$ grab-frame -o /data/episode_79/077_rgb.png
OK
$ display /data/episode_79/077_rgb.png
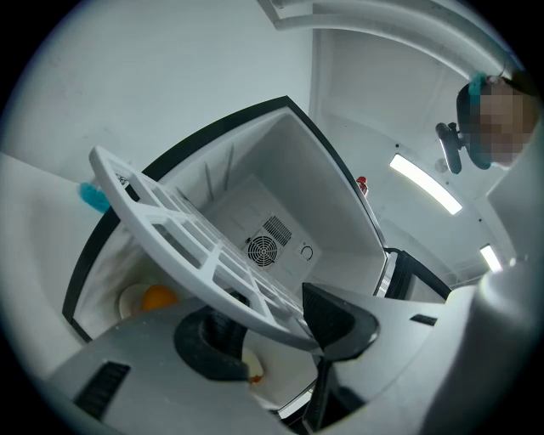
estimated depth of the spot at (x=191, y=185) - 5 in
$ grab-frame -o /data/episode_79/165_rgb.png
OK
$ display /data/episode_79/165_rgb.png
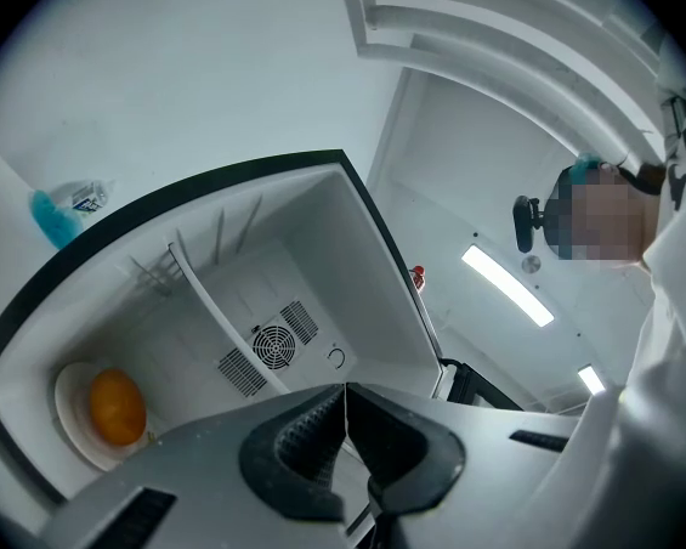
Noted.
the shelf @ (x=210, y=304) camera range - 5 in
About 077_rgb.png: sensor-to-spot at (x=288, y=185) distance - 12 in
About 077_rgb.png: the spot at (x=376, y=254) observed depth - 10 in
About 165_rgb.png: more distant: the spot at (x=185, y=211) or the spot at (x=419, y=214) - the spot at (x=419, y=214)
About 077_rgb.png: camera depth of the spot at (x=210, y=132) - 4 in
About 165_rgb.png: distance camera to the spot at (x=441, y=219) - 77 in
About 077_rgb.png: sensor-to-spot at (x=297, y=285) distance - 14 in
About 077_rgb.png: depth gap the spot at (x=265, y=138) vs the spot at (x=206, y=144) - 3 in
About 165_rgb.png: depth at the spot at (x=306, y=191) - 9 in
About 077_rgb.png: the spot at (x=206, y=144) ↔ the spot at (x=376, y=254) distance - 15 in
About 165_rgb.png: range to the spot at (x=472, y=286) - 82 in
